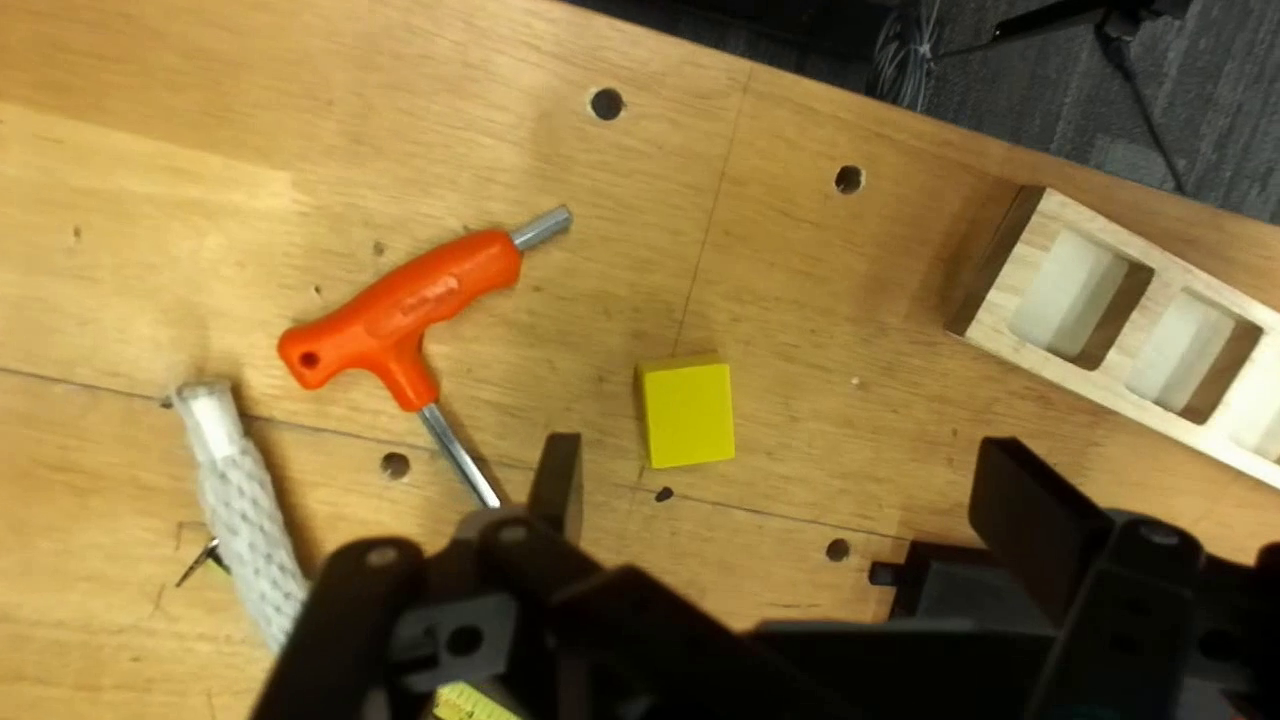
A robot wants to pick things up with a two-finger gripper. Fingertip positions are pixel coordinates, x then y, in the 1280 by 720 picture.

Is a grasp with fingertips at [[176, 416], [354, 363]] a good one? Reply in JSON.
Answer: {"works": false, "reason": "blocked"}

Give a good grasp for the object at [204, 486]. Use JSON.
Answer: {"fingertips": [[194, 511], [319, 473]]}

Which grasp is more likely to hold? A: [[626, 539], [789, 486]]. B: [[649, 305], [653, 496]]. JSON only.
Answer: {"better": "B", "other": "misses"}

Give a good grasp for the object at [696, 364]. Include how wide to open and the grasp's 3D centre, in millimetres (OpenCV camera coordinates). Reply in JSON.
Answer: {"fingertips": [[606, 411], [754, 394]], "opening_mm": 49, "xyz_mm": [13, 13, 241]}

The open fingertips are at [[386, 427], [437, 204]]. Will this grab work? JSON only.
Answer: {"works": true}

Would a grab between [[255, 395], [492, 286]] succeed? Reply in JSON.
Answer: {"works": false, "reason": "finger_hits_object"}

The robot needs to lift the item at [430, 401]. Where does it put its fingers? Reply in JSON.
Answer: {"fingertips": [[259, 297], [482, 355]]}

